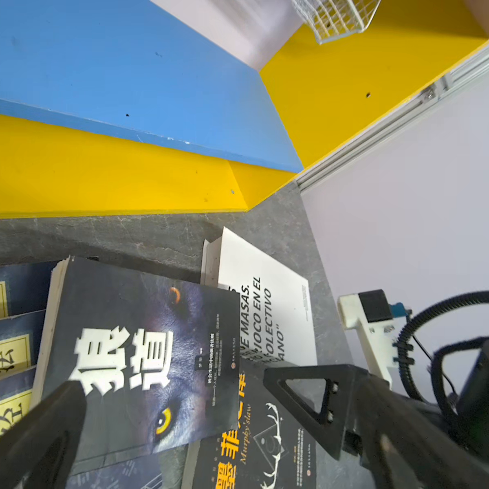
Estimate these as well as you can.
<question>Loading items starting from the right side of the image, is the black book at (142,333) loaded after or before the white book at (276,314)?
A) before B) after</question>
<answer>B)</answer>
<question>Would the black book at (142,333) be right of centre in a horizontally flipped copy of this image?
A) no B) yes</question>
<answer>B)</answer>
